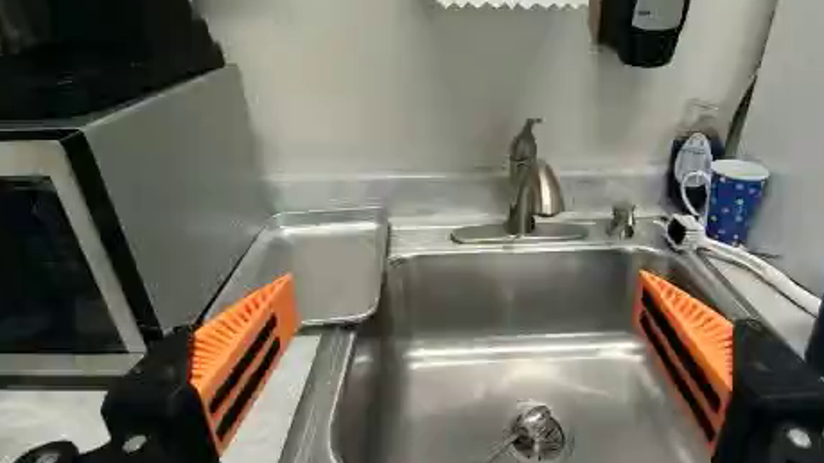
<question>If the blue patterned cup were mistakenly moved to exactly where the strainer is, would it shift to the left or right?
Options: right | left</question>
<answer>left</answer>
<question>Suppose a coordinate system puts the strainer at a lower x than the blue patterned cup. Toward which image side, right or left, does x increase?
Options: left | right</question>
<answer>right</answer>
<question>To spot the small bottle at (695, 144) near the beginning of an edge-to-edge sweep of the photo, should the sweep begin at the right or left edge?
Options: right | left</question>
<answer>right</answer>
